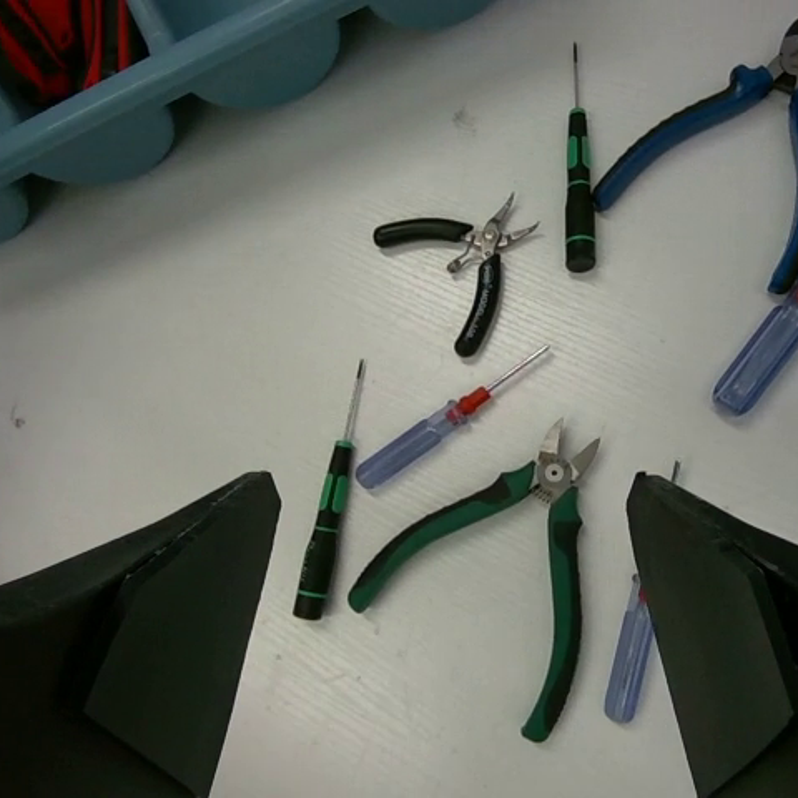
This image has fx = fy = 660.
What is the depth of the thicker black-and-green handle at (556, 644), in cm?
31.2
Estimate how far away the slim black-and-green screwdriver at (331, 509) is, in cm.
36.3
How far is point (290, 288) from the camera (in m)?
0.405
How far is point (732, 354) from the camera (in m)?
0.332
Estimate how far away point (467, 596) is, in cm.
34.0
